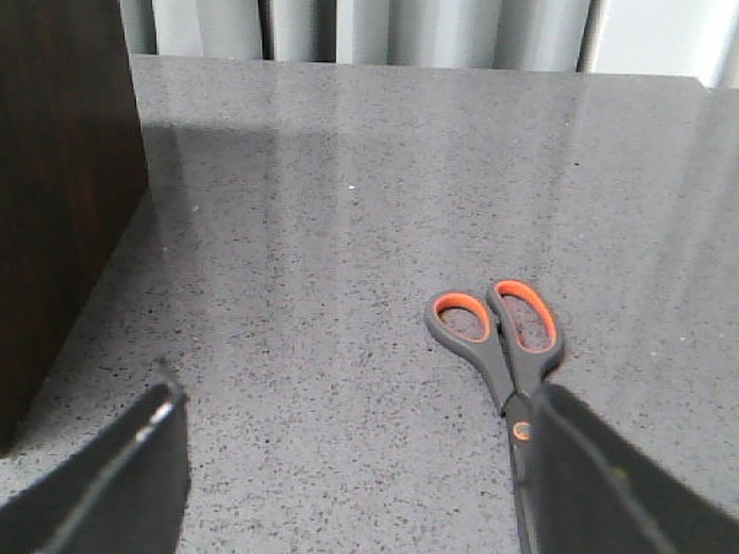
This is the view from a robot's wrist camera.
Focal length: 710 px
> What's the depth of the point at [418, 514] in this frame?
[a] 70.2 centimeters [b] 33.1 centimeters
b
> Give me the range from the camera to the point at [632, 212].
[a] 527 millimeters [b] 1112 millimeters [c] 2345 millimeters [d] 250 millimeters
a
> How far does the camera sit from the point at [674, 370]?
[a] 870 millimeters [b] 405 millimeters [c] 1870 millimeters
b
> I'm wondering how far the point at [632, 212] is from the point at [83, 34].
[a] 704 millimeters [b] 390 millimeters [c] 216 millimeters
b
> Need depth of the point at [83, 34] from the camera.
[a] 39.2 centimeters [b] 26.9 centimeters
a
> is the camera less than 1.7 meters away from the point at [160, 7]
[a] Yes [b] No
a
